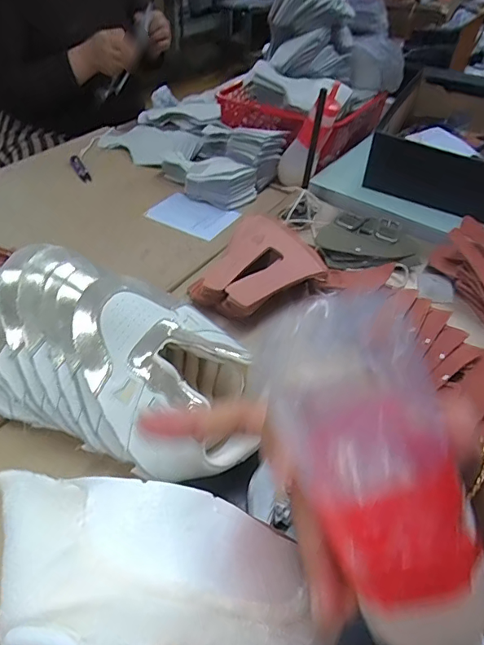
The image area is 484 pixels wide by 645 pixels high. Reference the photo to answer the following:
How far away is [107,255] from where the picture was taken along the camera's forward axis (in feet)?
2.485

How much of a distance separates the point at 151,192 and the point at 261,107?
303mm

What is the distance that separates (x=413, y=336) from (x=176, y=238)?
0.414 m

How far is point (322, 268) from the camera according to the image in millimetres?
666

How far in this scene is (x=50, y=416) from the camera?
1.525 ft

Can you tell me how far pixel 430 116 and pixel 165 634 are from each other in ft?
3.635

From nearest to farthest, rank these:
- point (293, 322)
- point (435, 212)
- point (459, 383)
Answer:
point (459, 383) < point (293, 322) < point (435, 212)

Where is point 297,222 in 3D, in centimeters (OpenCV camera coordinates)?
(9.7, -17.7, 81.8)

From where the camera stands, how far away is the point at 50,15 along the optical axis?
0.938m

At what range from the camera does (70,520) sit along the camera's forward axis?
183 mm

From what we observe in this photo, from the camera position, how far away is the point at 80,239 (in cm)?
77.2

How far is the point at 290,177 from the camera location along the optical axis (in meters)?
0.868

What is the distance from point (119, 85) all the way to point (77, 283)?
2.536 ft

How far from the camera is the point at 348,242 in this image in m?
0.765

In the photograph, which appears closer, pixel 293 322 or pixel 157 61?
pixel 293 322

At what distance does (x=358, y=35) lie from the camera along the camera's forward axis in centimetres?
97.3

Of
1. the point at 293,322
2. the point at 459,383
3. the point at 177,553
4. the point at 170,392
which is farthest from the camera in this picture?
the point at 293,322

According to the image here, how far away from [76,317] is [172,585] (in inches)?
12.06

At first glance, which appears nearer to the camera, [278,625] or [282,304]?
[278,625]

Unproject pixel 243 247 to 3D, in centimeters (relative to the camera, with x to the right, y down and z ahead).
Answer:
(0.2, -11.3, 69.6)

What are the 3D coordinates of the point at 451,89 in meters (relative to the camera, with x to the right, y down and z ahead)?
(0.445, -0.494, 0.982)

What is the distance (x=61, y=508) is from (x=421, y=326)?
1.791 ft

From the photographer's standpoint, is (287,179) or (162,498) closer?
(162,498)
